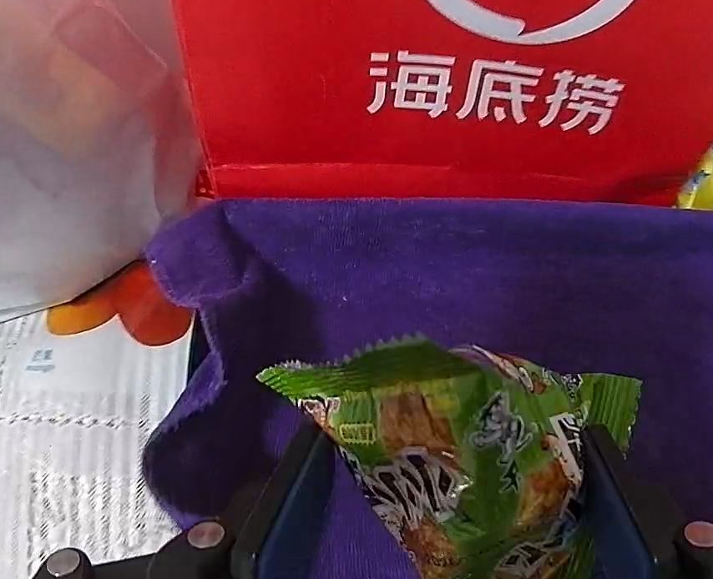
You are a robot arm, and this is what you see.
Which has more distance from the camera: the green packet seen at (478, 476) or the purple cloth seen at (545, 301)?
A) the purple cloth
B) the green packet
A
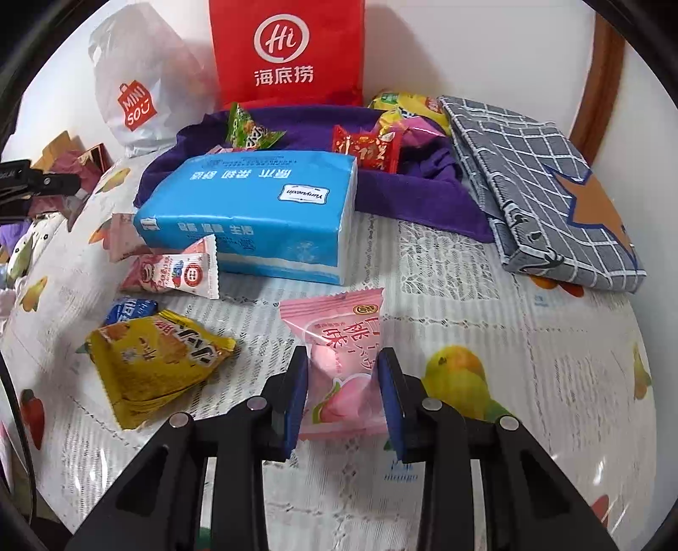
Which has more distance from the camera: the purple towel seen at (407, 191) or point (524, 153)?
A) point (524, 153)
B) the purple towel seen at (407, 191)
A
